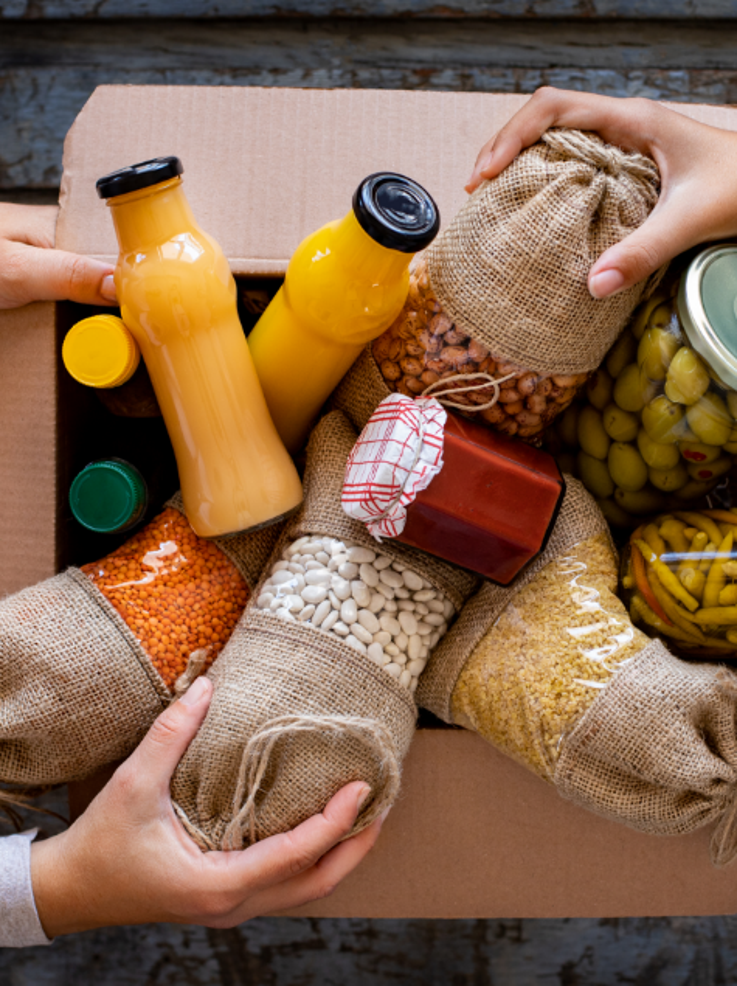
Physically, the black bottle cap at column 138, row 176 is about 1.6 inches in length.
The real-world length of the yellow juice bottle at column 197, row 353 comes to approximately 7.7 inches.
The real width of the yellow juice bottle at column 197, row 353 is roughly 2.0 inches.
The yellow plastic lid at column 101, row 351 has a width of 1.5 inches.
